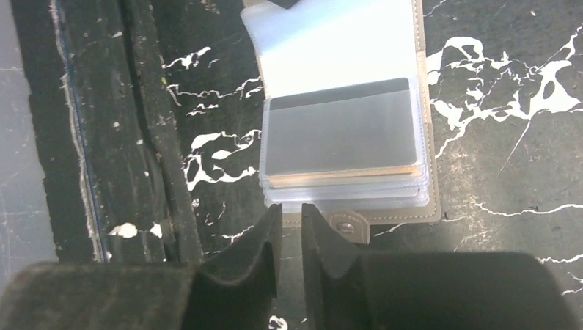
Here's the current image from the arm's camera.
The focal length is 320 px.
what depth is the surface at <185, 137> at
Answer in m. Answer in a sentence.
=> Seen from the camera, the surface at <185, 137> lies at a depth of 0.247 m.
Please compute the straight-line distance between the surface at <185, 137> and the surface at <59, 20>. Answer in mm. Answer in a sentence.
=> The vector from the surface at <185, 137> to the surface at <59, 20> has a length of 177 mm.
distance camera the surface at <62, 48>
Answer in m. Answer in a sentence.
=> Measured from the camera, the surface at <62, 48> is 0.290 m away.
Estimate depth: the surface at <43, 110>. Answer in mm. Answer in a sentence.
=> From the viewpoint of this photo, the surface at <43, 110> is 297 mm away.
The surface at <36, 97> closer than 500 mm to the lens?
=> yes
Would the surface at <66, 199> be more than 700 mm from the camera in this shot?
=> no
